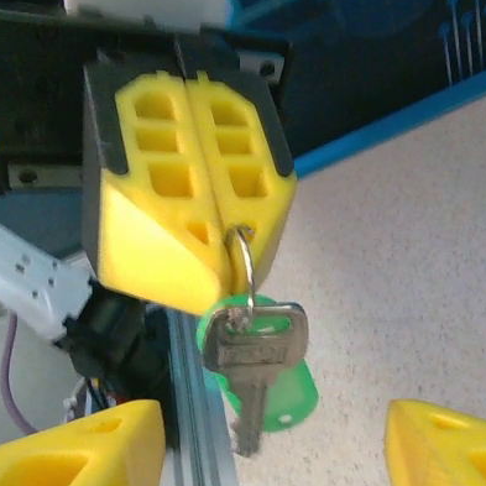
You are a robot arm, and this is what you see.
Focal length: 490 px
**Question:** Quick check: if the gripper pushes 3 cm straight ahead, do the fingertips stop short of the silver key at [252, 358]? (yes/no)
**Answer:** No

**Question:** Is the green key tag at [293, 397] aligned with the gripper's pointing axis to within 4 cm? (yes/no)
**Answer:** Yes

**Question:** If the green key tag at [293, 397] had to go to where the silver key at [252, 358] is, what would the move be in the camera's left/right, up/down and forward/back directions? Give it in cm.
**Answer:** 1.0 cm to the left, 1.3 cm up and 1.3 cm back

